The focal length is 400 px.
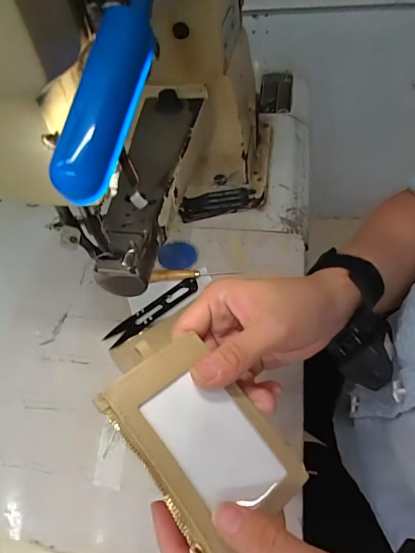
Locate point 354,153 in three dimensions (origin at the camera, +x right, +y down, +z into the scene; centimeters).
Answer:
(54.1, -45.3, 148.3)

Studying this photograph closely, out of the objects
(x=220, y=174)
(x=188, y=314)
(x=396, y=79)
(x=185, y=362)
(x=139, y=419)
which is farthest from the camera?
(x=396, y=79)

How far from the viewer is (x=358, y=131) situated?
4.671 ft

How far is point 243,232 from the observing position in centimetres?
51.4

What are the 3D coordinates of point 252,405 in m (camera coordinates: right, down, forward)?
(0.028, 0.079, 0.246)

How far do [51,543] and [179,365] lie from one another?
20.9cm

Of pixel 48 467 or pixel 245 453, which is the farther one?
pixel 48 467

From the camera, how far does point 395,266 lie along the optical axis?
1.134 ft

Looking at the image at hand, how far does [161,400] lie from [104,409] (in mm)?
31

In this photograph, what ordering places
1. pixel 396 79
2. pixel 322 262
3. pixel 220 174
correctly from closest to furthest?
pixel 322 262 → pixel 220 174 → pixel 396 79

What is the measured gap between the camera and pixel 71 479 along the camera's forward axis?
0.348m

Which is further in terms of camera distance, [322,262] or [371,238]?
[371,238]

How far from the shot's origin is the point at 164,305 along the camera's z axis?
0.449 m

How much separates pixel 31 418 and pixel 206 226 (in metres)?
0.299

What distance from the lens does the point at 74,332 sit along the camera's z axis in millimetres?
435

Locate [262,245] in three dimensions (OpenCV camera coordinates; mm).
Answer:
(68, -39, 501)

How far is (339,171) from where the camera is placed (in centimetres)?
152.0

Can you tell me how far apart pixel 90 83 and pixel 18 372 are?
0.348 metres

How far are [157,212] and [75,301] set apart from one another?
0.588ft

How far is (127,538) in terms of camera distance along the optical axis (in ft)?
1.055

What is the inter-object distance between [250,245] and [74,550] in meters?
0.352

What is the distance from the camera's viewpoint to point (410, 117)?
56.59 inches

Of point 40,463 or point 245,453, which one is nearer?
point 245,453
